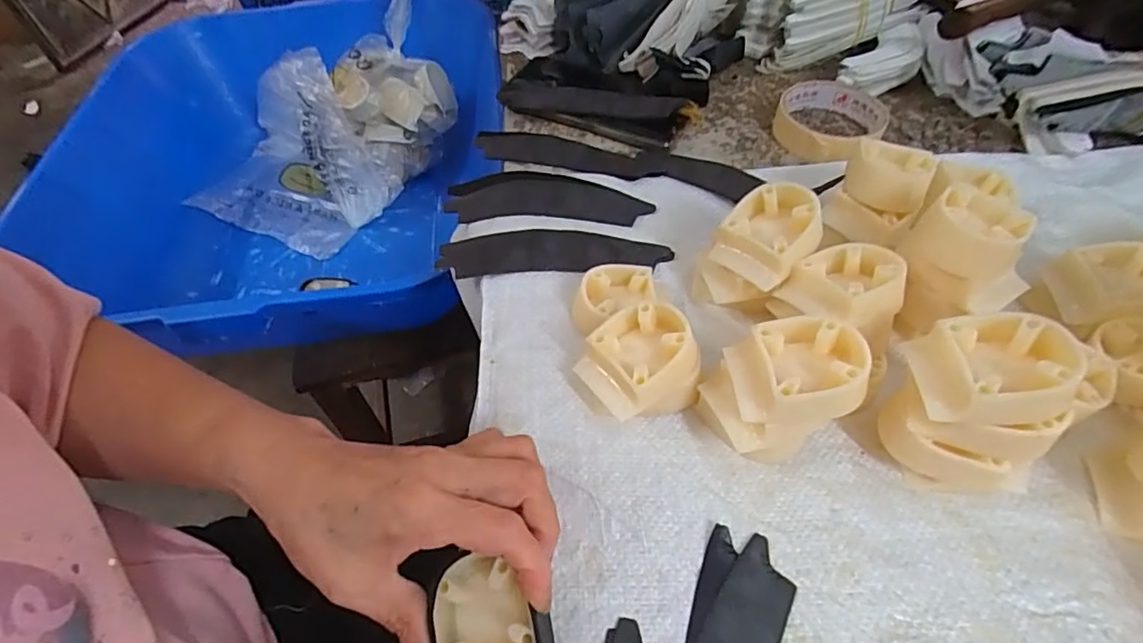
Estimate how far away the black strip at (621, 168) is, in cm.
44.1
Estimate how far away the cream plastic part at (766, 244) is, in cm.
34.1
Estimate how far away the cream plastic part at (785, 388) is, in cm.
28.4
